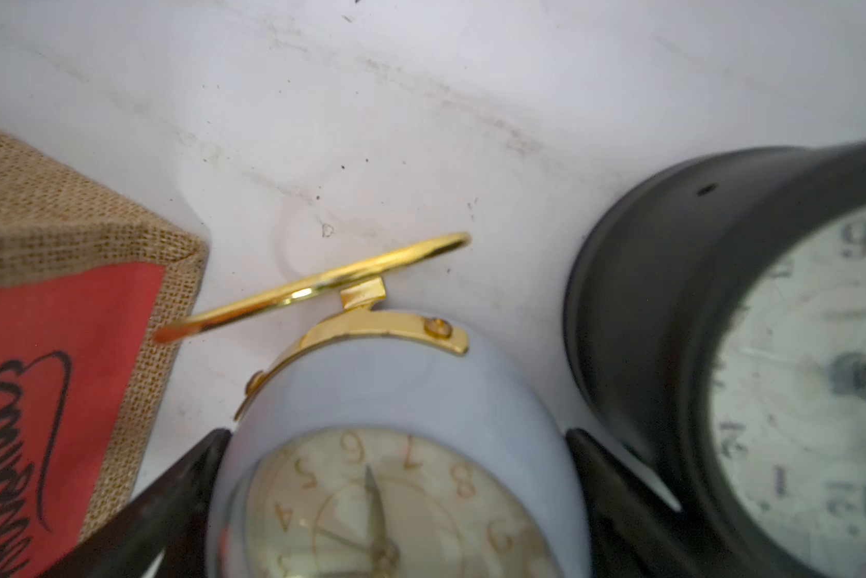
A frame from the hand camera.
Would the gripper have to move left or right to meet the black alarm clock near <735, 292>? The black alarm clock near <735, 292>? right.
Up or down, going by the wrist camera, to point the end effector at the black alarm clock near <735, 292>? In the picture, up.
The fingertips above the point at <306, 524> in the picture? Yes.
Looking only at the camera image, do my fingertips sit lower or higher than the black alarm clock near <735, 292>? The fingertips are lower in the camera image.
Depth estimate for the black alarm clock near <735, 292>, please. Its depth is about 5.7 centimetres.
